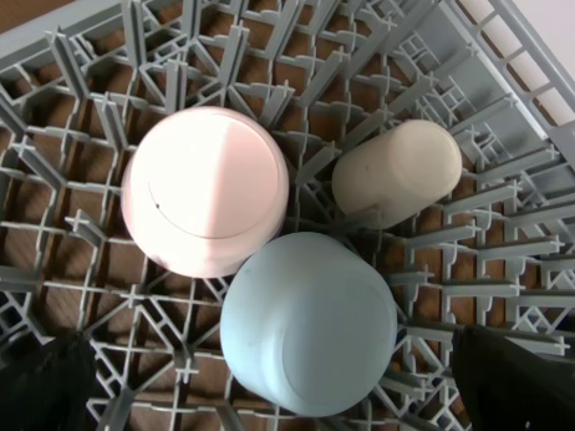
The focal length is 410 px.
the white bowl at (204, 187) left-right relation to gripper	Left
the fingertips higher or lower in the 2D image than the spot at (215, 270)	Lower
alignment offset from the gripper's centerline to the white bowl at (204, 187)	3.8 centimeters to the left, then 2.6 centimeters down
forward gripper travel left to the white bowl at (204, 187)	15.7 centimeters
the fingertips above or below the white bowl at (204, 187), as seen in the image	Below
